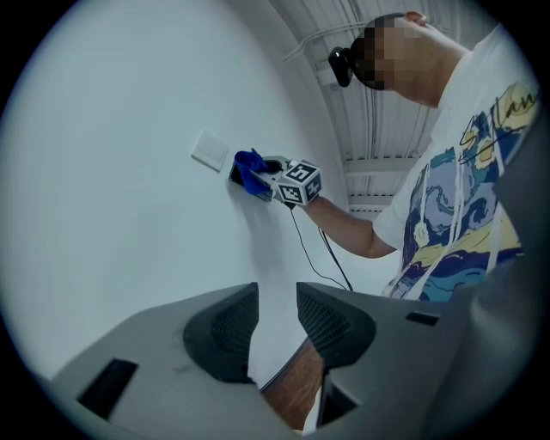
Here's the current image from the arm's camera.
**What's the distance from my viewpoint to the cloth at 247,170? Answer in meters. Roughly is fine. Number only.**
0.35

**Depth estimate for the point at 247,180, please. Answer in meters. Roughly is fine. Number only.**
0.37

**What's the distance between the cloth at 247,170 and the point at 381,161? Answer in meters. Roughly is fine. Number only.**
2.99

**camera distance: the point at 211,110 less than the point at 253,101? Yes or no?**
yes

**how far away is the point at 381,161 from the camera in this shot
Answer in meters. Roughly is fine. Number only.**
2.08

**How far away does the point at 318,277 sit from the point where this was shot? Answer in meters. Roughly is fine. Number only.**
1.10

